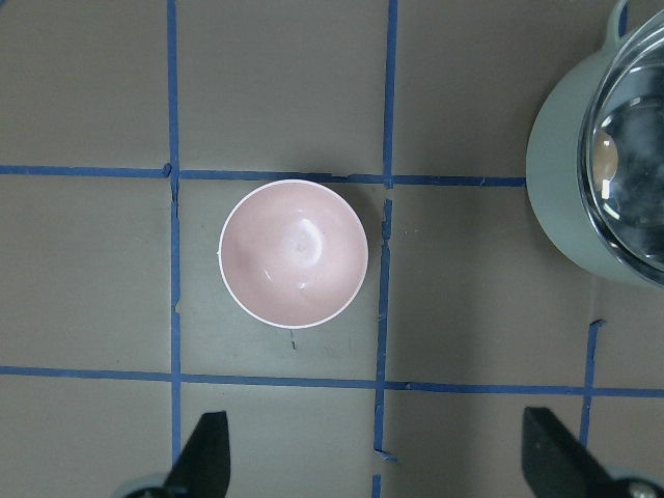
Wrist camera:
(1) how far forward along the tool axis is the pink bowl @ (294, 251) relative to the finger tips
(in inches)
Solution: 14.9 inches ahead.
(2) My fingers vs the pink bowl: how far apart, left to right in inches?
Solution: Estimate: 2.3 inches to the left.
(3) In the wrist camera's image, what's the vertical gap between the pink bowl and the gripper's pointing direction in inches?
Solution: 0.6 inches up relative to the gripper axis.
